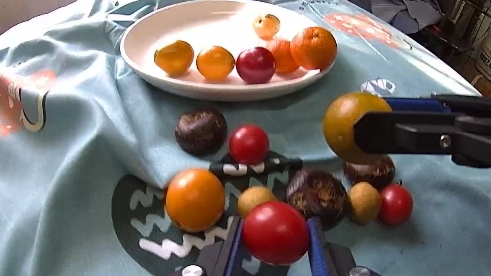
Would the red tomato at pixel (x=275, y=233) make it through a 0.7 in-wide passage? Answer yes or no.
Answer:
no
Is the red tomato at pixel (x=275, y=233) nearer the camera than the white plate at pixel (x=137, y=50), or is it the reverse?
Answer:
the red tomato
